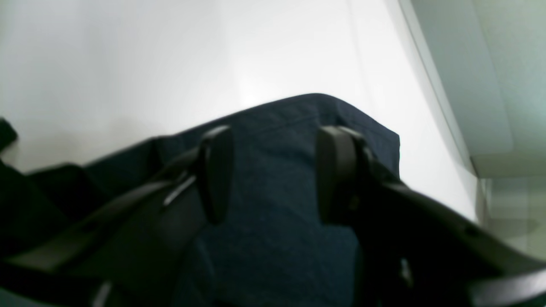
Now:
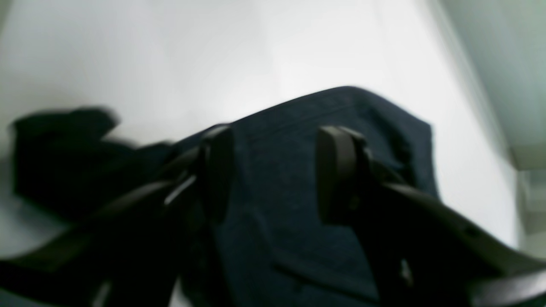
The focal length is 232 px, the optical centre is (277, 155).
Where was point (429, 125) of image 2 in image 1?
[397, 135]
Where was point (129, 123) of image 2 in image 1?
[33, 136]
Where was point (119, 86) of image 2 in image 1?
[22, 89]
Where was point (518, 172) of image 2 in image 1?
[479, 180]
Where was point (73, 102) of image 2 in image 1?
out of view
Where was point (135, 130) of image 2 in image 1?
[40, 145]
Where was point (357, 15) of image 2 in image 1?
[326, 21]
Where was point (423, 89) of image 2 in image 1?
[391, 99]
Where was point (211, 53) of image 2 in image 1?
[152, 52]
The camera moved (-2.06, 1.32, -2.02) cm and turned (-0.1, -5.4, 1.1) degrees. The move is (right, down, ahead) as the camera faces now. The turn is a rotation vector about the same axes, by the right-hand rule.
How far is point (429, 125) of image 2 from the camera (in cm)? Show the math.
Match in image 1: (397, 135)
Lens distortion: small
With the camera's turn undone = (397, 135) rotated by (0.1, 5.4, -1.1) degrees = (426, 131)
Disparity in y = 131 - 125 = 6 px, too small to triangulate
Depth ≈ 39.2 cm
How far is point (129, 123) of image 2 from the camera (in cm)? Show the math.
Match in image 1: (33, 136)
Lens distortion: small
With the camera's turn undone = (33, 136) rotated by (0.1, 5.4, -1.1) degrees = (75, 141)
Disparity in x = 75 - 129 = -54 px
Pixels from centre = 75 - 277 = -202 px
Depth = (focal length × move right - pixels from centre × move ahead) / disparity = (232 × (-2.06) - (-202) × (-2.02)) / (-54) = (-477.92 - 408.04) / (-54) = -885.96 / (-54) = 16.4 cm
